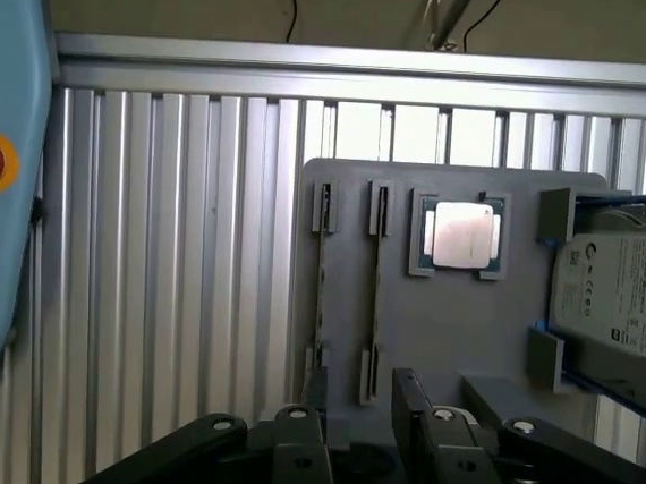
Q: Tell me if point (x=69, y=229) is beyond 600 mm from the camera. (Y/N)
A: N
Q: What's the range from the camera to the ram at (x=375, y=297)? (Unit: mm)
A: 303
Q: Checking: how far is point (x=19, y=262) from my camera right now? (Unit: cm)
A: 27.9
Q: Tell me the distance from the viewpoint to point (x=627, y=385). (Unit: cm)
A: 22.3
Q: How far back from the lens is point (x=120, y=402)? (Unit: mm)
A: 317
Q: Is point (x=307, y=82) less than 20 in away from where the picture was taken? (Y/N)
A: Y
